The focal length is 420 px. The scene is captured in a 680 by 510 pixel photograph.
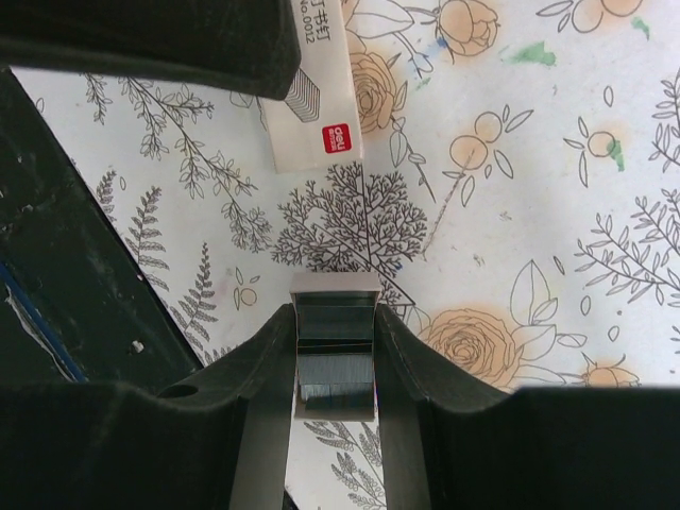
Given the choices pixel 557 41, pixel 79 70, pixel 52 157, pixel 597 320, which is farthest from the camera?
pixel 52 157

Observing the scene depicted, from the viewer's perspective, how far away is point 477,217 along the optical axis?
5.85 inches

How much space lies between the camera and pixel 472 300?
0.16 meters

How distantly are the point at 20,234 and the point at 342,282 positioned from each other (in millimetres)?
155

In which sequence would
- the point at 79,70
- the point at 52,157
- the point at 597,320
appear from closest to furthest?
the point at 79,70, the point at 597,320, the point at 52,157

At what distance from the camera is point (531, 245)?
148 millimetres

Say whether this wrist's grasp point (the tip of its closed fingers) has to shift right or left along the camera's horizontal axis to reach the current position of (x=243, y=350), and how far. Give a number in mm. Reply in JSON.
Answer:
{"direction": "left", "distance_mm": 22}

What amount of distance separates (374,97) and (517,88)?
0.05 m

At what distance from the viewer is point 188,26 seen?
75mm

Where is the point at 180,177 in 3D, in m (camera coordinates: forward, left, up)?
(0.163, 0.063, 0.032)

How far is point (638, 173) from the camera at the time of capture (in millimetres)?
136

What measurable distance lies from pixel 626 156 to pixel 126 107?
0.18 meters

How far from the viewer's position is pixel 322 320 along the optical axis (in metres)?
0.14

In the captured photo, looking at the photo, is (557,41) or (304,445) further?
(304,445)

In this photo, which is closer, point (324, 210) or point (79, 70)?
point (79, 70)

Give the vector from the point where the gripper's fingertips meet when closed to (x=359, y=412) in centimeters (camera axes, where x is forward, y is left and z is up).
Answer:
(0.1, -0.8, -3.6)

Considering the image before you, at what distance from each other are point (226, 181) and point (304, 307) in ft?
0.20

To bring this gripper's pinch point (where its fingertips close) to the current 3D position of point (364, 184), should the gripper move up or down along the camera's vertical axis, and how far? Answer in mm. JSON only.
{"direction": "up", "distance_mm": 46}

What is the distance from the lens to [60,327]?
7.82 inches

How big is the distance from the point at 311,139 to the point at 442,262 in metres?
0.07

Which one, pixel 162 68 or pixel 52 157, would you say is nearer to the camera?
pixel 162 68

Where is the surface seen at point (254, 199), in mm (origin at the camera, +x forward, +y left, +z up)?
(160, 33, 23)

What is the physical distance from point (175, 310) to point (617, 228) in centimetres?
17.5

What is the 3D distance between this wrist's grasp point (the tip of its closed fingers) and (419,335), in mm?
39

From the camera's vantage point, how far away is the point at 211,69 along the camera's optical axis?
0.08 metres

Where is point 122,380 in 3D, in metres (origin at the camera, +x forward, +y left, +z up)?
(0.203, 0.107, -0.059)

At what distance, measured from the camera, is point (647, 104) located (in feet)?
0.42
